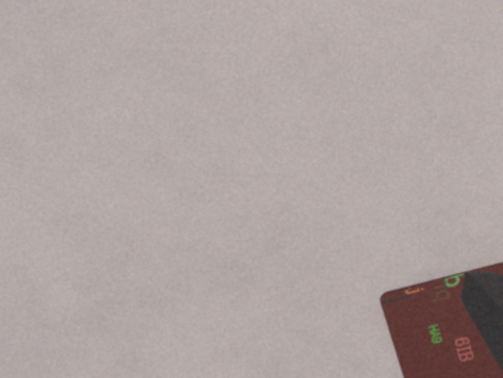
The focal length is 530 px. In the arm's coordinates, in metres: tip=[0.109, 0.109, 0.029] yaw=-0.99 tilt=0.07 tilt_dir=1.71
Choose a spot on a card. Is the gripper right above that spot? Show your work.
Card: pixel (443, 348)
Where the gripper would land: (224, 153)
Offset right in the image ≈ 0.071 m
Offset up in the image ≈ -0.066 m
Image right, in the arm's axes = (cos(yaw), sin(yaw)) = (cos(-0.99), sin(-0.99)) = (0.549, -0.836)
Image up, in the arm's axes = (-sin(yaw), cos(yaw)) = (0.836, 0.549)
Move = offset right × image right + offset up × image up = 0.071 × (0.549, -0.836) + (-0.066) × (0.836, 0.549) = (-0.016, -0.096) m
Target = tip + move = (0.109, 0.109) + (-0.016, -0.096) = (0.093, 0.013) m
Length of the move = √((-0.016)² + (-0.096)²) = 0.097 m
Lined up (within 0.02 m)? 0.097 ≥ 0.02, so no
